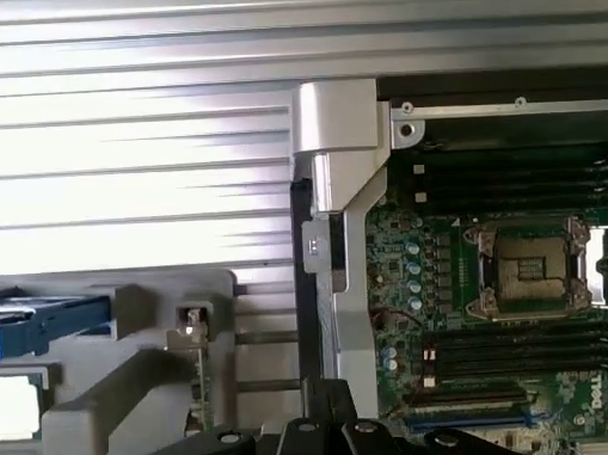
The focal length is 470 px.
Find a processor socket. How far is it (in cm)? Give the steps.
Location: (533, 271)
Opposite edges: (478, 270), (586, 267)
Apparent size = √((586 − 478)² + (270 − 267)²) = 108 px
Physical size ≈ 8.1 cm
Depth = focal length × physical size / apparent size = 470 × 8.1 / 108 = 35.2 cm
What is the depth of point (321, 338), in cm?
34.3
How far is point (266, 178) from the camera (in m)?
0.373
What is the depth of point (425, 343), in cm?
35.4
